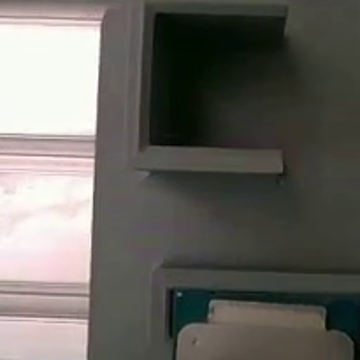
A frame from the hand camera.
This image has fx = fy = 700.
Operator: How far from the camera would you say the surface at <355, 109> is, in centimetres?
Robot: 18.0 centimetres
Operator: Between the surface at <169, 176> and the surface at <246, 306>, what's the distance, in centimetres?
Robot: 4.0 centimetres
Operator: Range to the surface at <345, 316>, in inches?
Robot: 6.6 inches
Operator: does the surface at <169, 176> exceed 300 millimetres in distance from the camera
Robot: No
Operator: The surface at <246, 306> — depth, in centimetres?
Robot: 16.9 centimetres
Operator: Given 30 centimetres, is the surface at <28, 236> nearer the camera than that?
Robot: Yes
